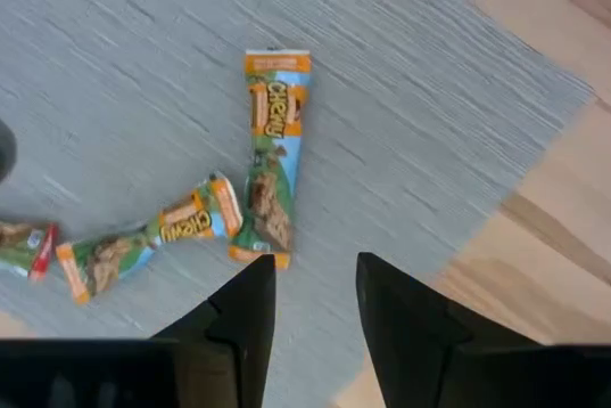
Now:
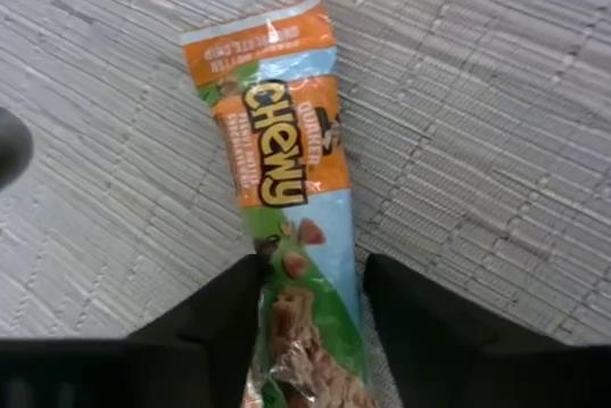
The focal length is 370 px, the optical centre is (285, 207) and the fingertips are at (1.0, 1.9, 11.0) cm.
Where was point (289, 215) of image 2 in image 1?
[274, 142]
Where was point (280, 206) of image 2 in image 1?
[271, 137]
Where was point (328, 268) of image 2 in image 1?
[285, 167]
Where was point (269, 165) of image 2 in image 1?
[271, 118]
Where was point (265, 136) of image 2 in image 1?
[273, 106]
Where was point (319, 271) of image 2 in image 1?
[281, 167]
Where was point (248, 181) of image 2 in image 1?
[260, 123]
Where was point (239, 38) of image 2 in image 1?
[270, 57]
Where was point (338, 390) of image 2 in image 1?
[278, 217]
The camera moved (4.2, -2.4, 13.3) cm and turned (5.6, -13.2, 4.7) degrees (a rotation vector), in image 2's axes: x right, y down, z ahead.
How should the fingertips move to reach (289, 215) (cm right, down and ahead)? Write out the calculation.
Match in image 1: (274, 142)
Lens distortion: small
Without the rotation = (274, 142) rotated by (-5.6, 13.2, -4.7) degrees = (356, 176)
Disparity in x = 356 − 289 = 67 px
Pixels from centre = 356 − 285 = 71 px
Depth = (focal length × move right − pixels from centre × move ahead) ÷ disparity = (370 × 4.2 − 71 × 13.3) ÷ 67 = (1554 − 944.3) ÷ 67 = 609.7 ÷ 67 = 9.1 cm
Right of the camera = (x − centre x) × depth ÷ focal length = (289 − 285) × 9.1 ÷ 370 = 0.1 cm
Down from the camera = (y − centre y) × depth ÷ focal length = (215 − 207) × 9.1 ÷ 370 = 0.2 cm
Offset = (right, down, depth) − fingertips = (0.1, 0.2, 9.1) − (1.0, 1.9, 11.0) = (-0.9, -1.7, -1.9) cm
Between the fingers? no
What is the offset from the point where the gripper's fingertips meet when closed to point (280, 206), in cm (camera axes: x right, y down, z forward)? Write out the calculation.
Match in image 1: (271, 137)
Lens distortion: small
Without the rotation = (271, 137) rotated by (-5.6, 13.2, -4.7) degrees = (352, 171)
Disparity in x = 352 − 280 = 72 px
Pixels from centre = 352 − 285 = 67 px
Depth = (focal length × move right − pixels from centre × move ahead) ÷ disparity = (370 × 4.2 − 67 × 13.3) ÷ 72 = (1554 − 891.1) ÷ 72 = 662.9 ÷ 72 = 9.2 cm
Right of the camera = (x − centre x) × depth ÷ focal length = (280 − 285) × 9.2 ÷ 370 = -0.1 cm
Down from the camera = (y − centre y) × depth ÷ focal length = (206 − 207) × 9.2 ÷ 370 = 0.0 cm
Offset = (right, down, depth) − fingertips = (-0.1, 0.0, 9.2) − (1.0, 1.9, 11.0) = (-1.1, -1.9, -1.8) cm
Between the fingers? no
